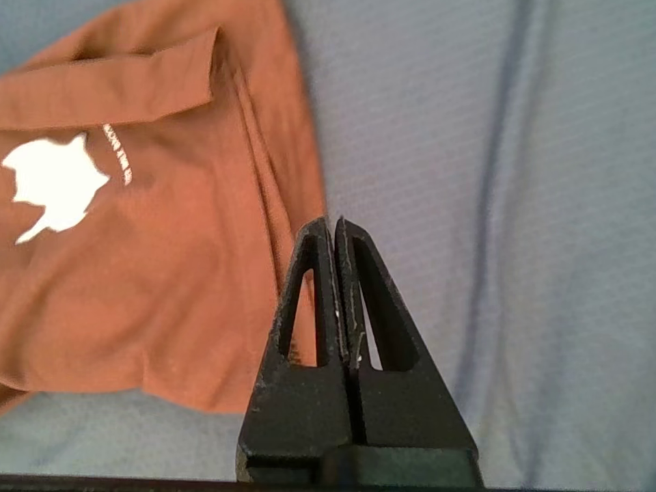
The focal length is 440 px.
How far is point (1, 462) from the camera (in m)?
0.328
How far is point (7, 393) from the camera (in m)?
0.302
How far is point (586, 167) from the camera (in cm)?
24.7
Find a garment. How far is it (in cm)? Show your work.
Position in the image: (89, 193)
Endpoints: (66, 37), (94, 391)
Size in pixels = sqrt((94 - 66)^2 + (391 - 37)^2) = 355 px
Physical size ≈ 23.3 cm
Distance from the camera = focal length * physical size / size in pixels = 440 * 23.3 / 355 = 28.9 cm
